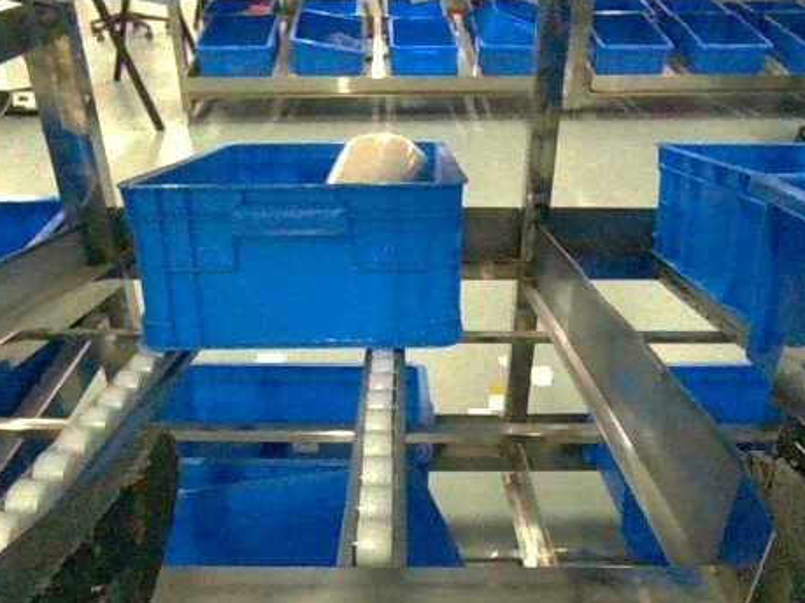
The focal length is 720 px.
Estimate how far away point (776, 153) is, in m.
1.065
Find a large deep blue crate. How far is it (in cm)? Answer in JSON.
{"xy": [256, 253], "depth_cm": 65.4}
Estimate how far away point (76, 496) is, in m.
0.082
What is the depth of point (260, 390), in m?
1.239
